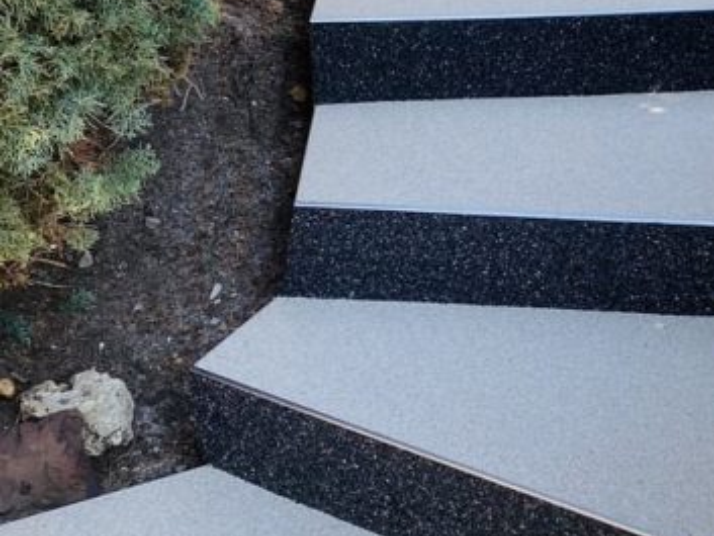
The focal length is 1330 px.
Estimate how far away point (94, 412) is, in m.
2.453
